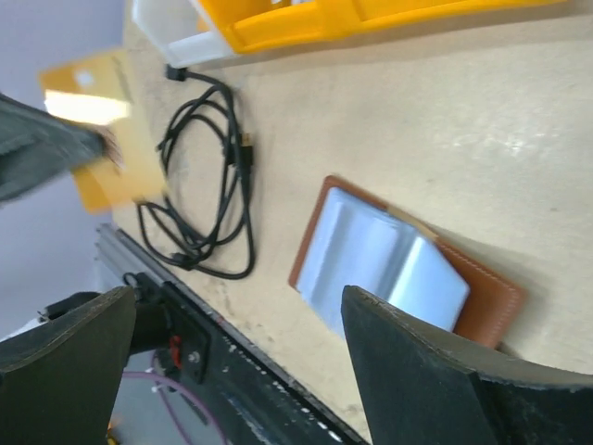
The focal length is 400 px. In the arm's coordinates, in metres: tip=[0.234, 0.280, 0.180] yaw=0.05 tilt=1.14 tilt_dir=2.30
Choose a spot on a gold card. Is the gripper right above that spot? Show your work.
Gold card: pixel (90, 97)
Spot straight below the gripper: (444, 268)
Offset right in the picture ≈ -0.116 m
Offset up in the picture ≈ 0.099 m
Picture right, in the arm's axes = (cos(yaw), sin(yaw)) = (cos(0.05), sin(0.05)) = (0.999, 0.050)
Picture up, in the arm's axes = (-sin(yaw), cos(yaw)) = (-0.050, 0.999)
Move = offset right × picture right + offset up × picture up = -0.116 × (0.999, 0.050) + 0.099 × (-0.050, 0.999) = (-0.121, 0.093) m
New position = tip + move = (0.234, 0.280) + (-0.121, 0.093) = (0.113, 0.373) m
Length of the move = √((-0.121)² + 0.093²) = 0.153 m
Lined up (within 0.02 m)? 0.153 ≥ 0.02, so no
